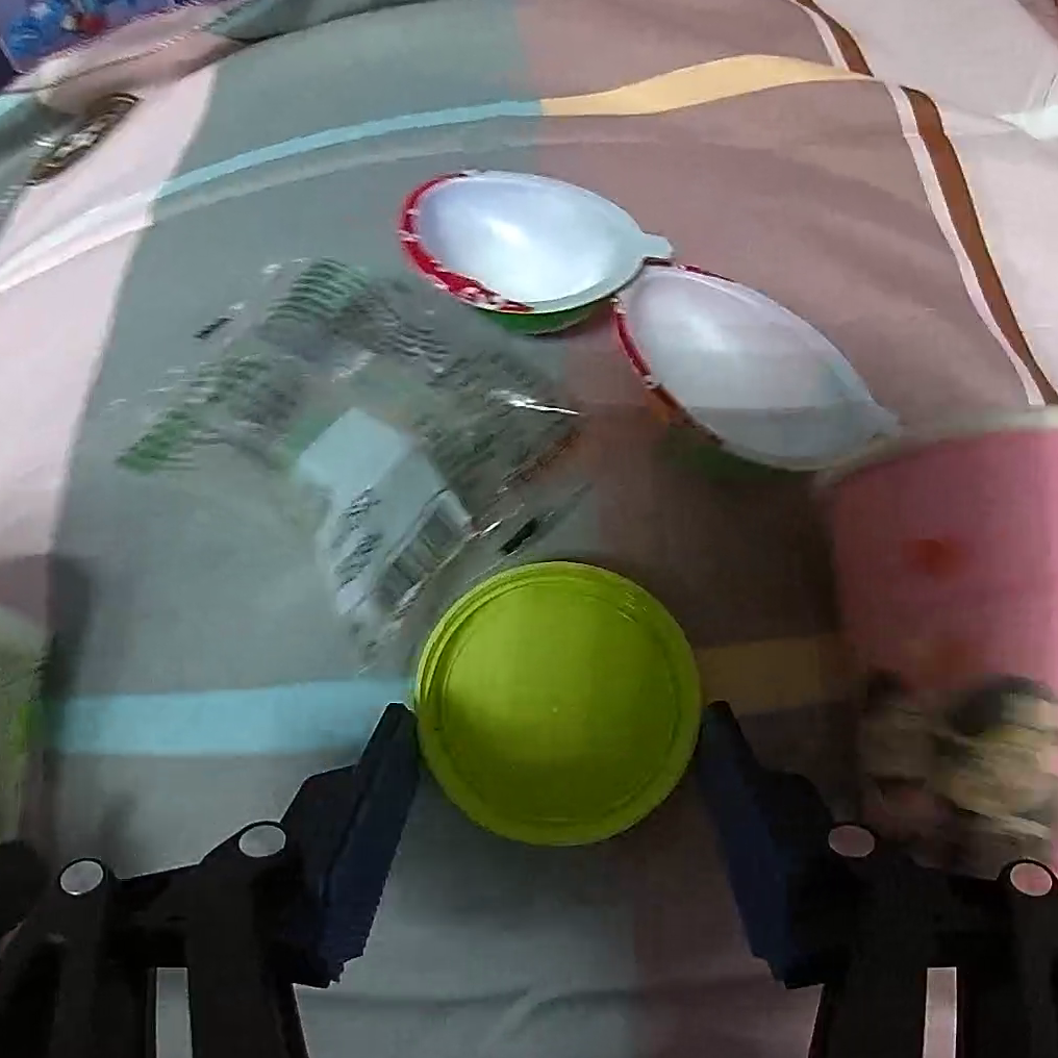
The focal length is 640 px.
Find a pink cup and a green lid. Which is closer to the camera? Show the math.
Pink cup: at (998, 641), depth: about 7.6 cm
Green lid: at (555, 703), depth: about 12.3 cm
Comparison: 7.6 < 12.3
Closer to the camera: pink cup
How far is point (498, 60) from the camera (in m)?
0.200
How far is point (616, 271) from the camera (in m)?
0.140
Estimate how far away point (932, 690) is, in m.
0.082
